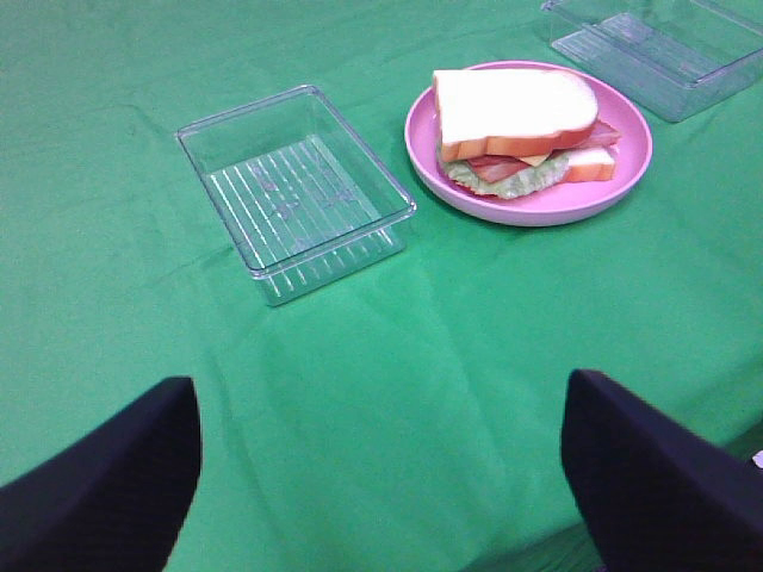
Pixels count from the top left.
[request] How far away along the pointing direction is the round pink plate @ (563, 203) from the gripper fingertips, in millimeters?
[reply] Something like 372 millimeters.
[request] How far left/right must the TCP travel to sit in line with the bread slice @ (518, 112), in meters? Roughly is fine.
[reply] 0.12 meters to the right, roughly.
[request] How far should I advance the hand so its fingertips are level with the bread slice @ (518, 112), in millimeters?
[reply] Still 401 millimeters.
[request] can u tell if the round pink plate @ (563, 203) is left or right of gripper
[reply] right
